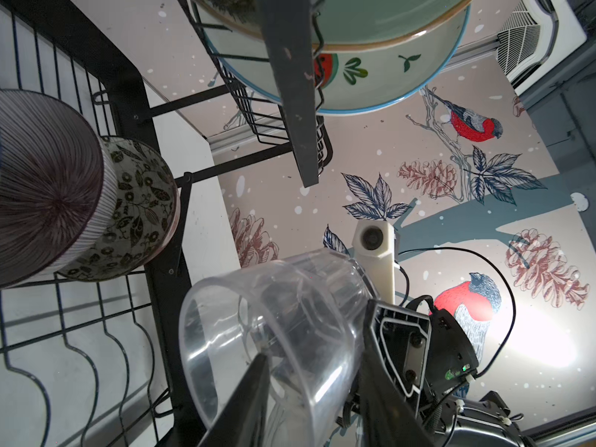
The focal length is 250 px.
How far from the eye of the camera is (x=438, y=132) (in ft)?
2.392

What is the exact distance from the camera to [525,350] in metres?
0.634

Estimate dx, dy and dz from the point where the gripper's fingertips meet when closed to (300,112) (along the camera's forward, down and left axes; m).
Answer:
(0.043, -0.106, 0.004)

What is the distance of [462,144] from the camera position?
71.3 centimetres

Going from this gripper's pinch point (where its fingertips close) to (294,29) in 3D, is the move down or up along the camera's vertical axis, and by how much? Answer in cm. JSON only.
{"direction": "up", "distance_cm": 11.3}

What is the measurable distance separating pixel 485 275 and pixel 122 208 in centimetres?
81.0

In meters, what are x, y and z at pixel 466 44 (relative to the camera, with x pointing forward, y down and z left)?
(0.722, -0.510, -0.515)

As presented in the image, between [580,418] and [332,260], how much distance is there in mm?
952

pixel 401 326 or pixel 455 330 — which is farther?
pixel 455 330

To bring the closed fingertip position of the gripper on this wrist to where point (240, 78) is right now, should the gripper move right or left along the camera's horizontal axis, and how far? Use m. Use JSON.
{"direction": "left", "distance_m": 0.043}

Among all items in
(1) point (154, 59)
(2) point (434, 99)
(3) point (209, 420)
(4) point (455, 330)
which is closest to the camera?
(3) point (209, 420)

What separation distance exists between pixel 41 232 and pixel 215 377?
16.2 cm

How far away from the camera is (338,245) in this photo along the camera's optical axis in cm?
73.2

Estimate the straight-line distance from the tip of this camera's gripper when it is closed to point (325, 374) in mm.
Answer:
11

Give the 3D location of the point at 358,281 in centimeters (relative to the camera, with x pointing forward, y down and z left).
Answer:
(15.1, 3.2, -3.7)

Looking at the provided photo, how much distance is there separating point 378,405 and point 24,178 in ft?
0.842

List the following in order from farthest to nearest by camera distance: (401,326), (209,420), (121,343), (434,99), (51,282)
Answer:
1. (434,99)
2. (121,343)
3. (51,282)
4. (401,326)
5. (209,420)

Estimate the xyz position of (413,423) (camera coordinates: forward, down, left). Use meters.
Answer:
(0.060, 0.045, -0.028)

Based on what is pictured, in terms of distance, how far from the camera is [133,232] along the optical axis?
0.869 ft

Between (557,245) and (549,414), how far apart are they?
1.347ft

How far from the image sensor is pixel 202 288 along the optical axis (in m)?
0.117

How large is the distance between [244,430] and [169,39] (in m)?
0.600

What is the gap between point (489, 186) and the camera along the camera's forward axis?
0.685 m

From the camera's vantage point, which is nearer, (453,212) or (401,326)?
(401,326)

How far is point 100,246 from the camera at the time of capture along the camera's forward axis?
0.825 ft

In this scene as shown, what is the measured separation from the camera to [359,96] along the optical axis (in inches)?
6.83

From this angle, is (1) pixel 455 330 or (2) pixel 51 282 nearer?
(2) pixel 51 282
